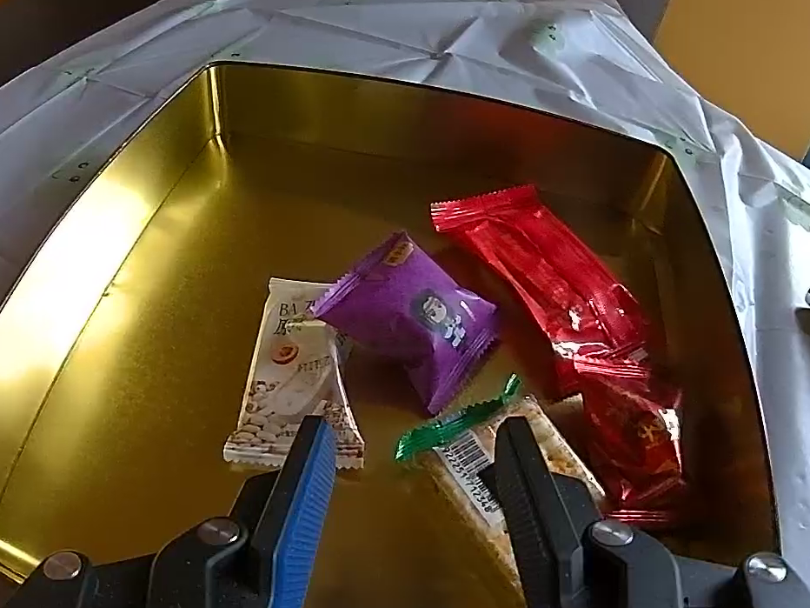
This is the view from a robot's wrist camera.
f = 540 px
If you scanned the image starting at its left edge, which would you reach last, the purple packet at column 410, row 318 or the long red packet at column 542, row 270?

the long red packet

To make the purple packet at column 410, row 318 bump the long red packet at column 542, row 270 by a sideways shove, should the shove go rightward or leftward, as the camera sees it?

rightward

